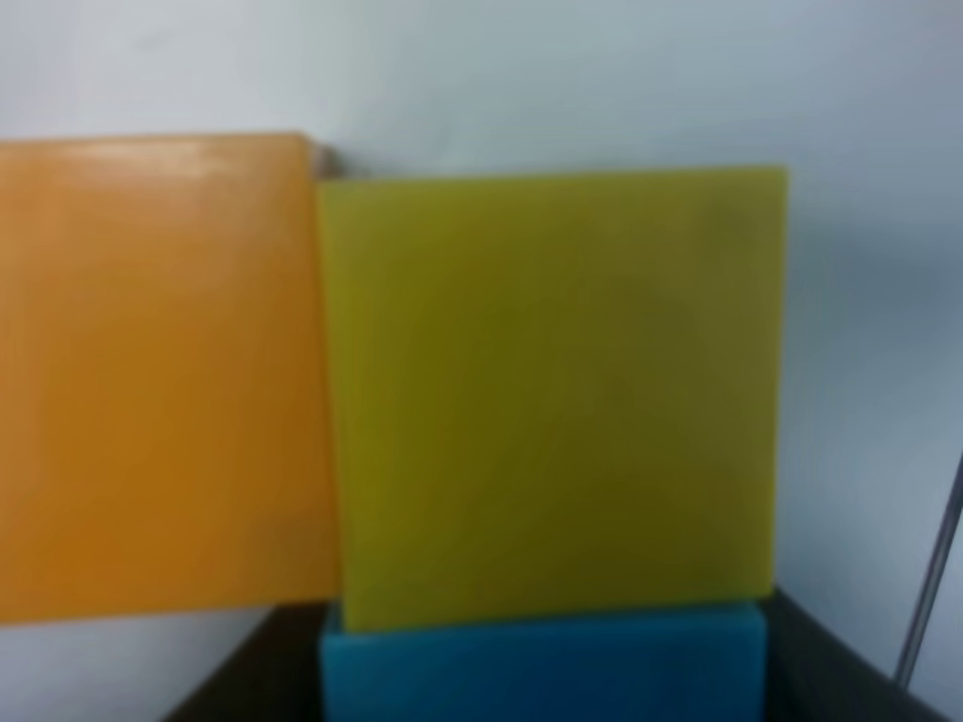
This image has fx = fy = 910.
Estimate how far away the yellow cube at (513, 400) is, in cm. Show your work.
Physical size ≈ 4.3 cm
Edge pixels: (335, 407), (775, 392)
Size in pixels = √((775 - 335)² + (407 - 392)²) = 440 px
Depth = focal length · physical size / size in pixels = 910 · 4.3 / 440 = 8.9 cm
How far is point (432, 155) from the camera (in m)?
0.11
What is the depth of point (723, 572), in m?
0.09
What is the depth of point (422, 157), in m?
0.11
